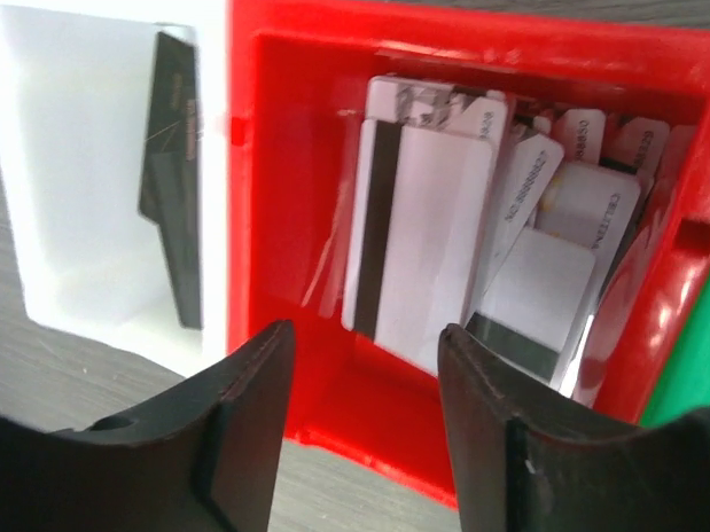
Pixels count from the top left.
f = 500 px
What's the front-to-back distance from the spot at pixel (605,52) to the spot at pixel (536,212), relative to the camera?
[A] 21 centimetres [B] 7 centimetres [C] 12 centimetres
B
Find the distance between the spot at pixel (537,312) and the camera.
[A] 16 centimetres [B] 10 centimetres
A
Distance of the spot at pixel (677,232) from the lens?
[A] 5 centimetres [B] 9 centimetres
B
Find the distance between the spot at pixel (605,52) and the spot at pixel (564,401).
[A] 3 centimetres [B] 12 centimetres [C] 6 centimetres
C
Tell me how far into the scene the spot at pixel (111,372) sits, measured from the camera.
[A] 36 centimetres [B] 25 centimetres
A
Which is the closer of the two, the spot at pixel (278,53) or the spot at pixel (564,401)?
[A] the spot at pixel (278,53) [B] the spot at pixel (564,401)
B
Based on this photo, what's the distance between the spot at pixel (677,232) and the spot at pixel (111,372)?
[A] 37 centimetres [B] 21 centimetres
A
